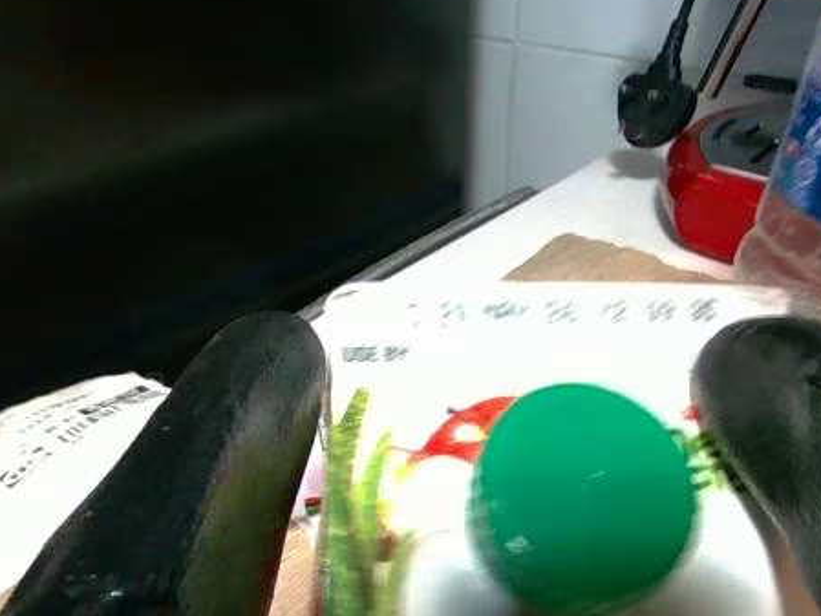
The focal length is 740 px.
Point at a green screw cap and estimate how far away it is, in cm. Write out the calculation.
Position in the image: (584, 496)
Opposite edges: (530, 605), (631, 402)
Apparent size = sqrt((631 - 530)**2 + (605 - 402)**2) = 227 px
Real size ~ 2.6 cm
Distance from the camera = focal length * real size / apparent size = 740 * 2.6 / 227 = 8.5 cm
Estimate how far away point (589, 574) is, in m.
0.078
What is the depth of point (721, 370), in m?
0.096
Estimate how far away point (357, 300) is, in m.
0.115
